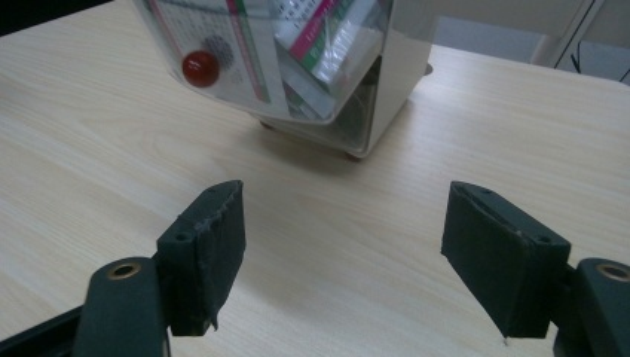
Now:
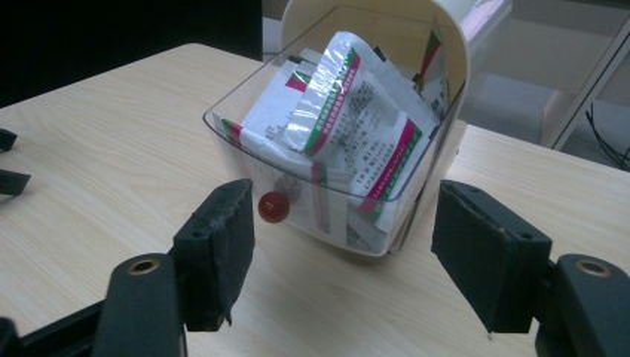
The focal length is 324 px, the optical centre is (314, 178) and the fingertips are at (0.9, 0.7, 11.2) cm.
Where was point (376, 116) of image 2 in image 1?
out of view
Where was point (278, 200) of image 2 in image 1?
[205, 59]
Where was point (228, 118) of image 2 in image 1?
out of view
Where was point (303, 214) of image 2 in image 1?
[237, 79]
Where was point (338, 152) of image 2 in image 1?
out of view
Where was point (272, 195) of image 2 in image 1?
[197, 54]
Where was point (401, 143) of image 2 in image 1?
out of view
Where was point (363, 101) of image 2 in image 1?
out of view
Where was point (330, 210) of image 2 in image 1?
[261, 61]
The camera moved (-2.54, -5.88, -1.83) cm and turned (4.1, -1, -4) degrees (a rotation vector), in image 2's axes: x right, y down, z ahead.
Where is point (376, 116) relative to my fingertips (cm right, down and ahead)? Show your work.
Same point in image 1: out of view, so can't triangulate
Depth by eye ≈ 16.0 cm
Right of the camera = (x − centre x) × depth ÷ focal length = (376 − 314) × 16.0 ÷ 324 = 3.1 cm
Down from the camera = (y − centre y) × depth ÷ focal length = (116 − 178) × 16.0 ÷ 324 = -3.1 cm
From the fingertips = (right, down, depth) − fingertips = (3.1, -3.1, 16.0) − (0.9, 0.7, 11.2) = (2.2, -3.8, 4.8) cm
Would closing now pinch that exact spot? no
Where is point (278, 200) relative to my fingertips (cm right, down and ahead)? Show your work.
Same point in image 1: (205, 59)
Lens distortion: small
Without the rotation = (205, 59) rotated by (-4.1, 1, 4) degrees = (221, 78)
Parallax in y = 78 − 200 = -122 px
Pixels from centre = 78 − 178 = -100 px
Depth = (focal length × move down − pixels from centre × move ahead) ÷ parallax = (324 × (-5.88) − (-100) × (-1.83)) ÷ (-122) = (-1905.12 − 183) ÷ (-122) = -2088.12 ÷ (-122) = 17.1 cm
Right of the camera = (x − centre x) × depth ÷ focal length = (278 − 314) × 17.1 ÷ 324 = -1.9 cm
Down from the camera = (y − centre y) × depth ÷ focal length = (200 − 178) × 17.1 ÷ 324 = 1.2 cm
From the fingertips = (right, down, depth) − fingertips = (-1.9, 1.2, 17.1) − (0.9, 0.7, 11.2) = (-2.8, 0.5, 5.9) cm
Would closing now pinch that exact spot? no
